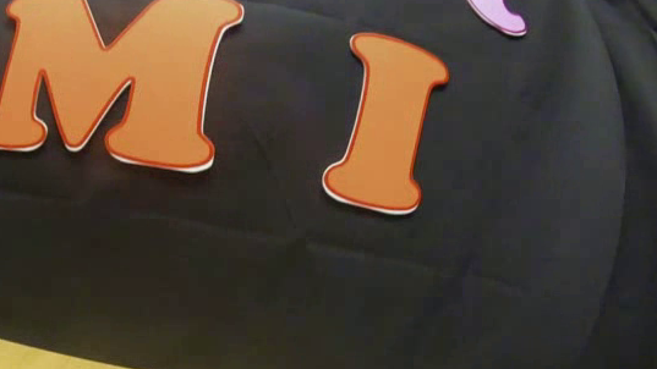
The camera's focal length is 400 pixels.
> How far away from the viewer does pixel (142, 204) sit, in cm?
Approximately 48.9 cm.
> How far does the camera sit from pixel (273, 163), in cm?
Approximately 53.2 cm.
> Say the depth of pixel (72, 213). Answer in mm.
Approximately 462 mm.
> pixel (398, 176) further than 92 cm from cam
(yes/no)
No.
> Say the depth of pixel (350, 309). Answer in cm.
Approximately 58.4 cm.
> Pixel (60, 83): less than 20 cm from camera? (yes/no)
No.
